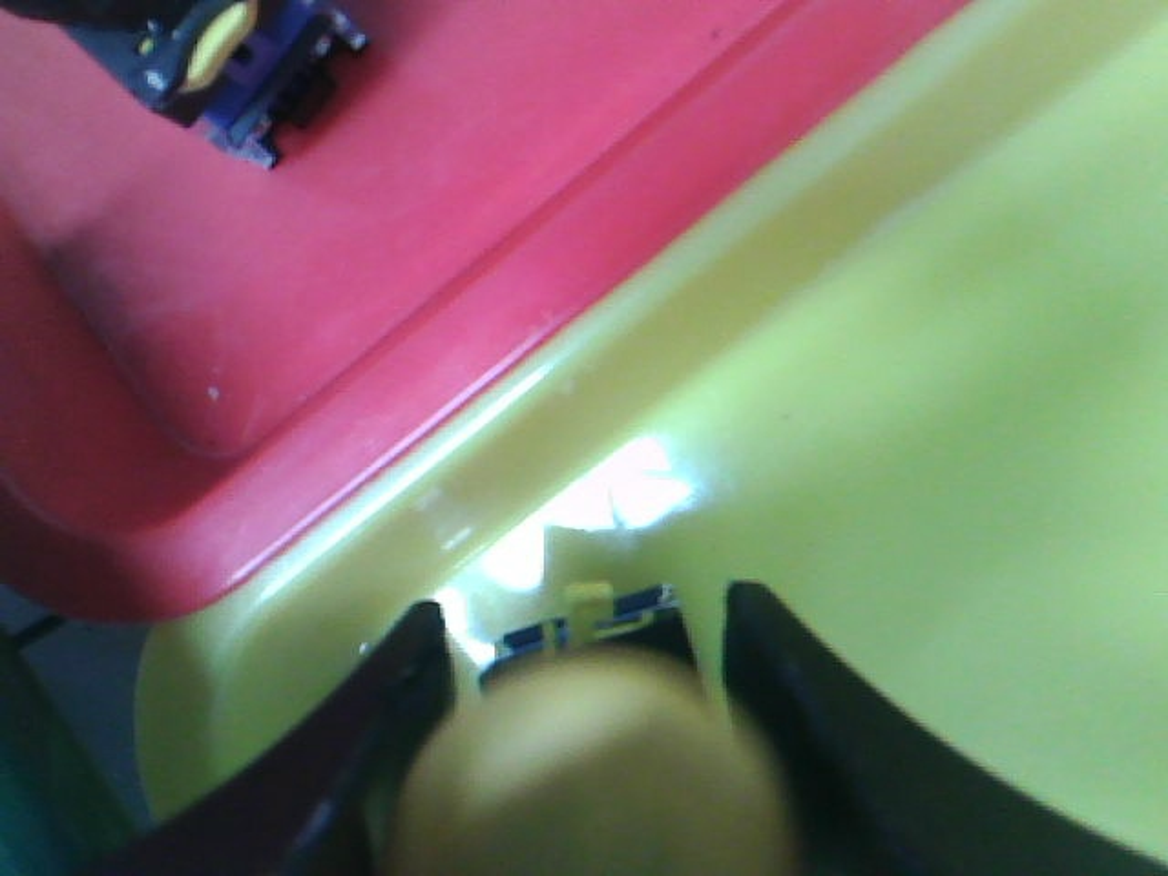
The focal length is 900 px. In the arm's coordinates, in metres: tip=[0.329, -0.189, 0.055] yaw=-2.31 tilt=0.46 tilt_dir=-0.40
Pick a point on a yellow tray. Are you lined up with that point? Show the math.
Yellow tray: pixel (878, 396)
Spot straight below the gripper: (601, 663)
Error right in the picture ≈ 0.041 m
Error up in the picture ≈ 0.036 m
Picture right, in the arm's axes = (cos(yaw), sin(yaw)) = (cos(-2.31), sin(-2.31)) = (-0.674, -0.739)
Picture up, in the arm's axes = (-sin(yaw), cos(yaw)) = (0.739, -0.674)
Move = error right × picture right + error up × picture up = 0.041 × (-0.674, -0.739) + 0.036 × (0.739, -0.674) = (-0.001, -0.055) m
Goal = tip + move = (0.329, -0.189) + (-0.001, -0.055) = (0.328, -0.244) m
Length of the move = √((-0.001)² + (-0.055)²) = 0.055 m
Lined up (within 0.02 m)? 0.055 ≥ 0.02, so no
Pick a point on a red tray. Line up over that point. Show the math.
Red tray: pixel (232, 336)
Spot straight below the gripper: (601, 663)
Error right in the picture ≈ -0.075 m
Error up in the picture ≈ 0.052 m
Picture right, in the arm's axes = (cos(yaw), sin(yaw)) = (cos(-2.31), sin(-2.31)) = (-0.674, -0.739)
Picture up, in the arm's axes = (-sin(yaw), cos(yaw)) = (0.739, -0.674)
Move = error right × picture right + error up × picture up = -0.075 × (-0.674, -0.739) + 0.052 × (0.739, -0.674) = (0.089, 0.020) m
Goal = tip + move = (0.329, -0.189) + (0.089, 0.020) = (0.418, -0.169) m
Length of the move = √(0.089² + 0.020²) = 0.091 m
Lined up already (within 0.02 m)? 0.091 ≥ 0.02, so no
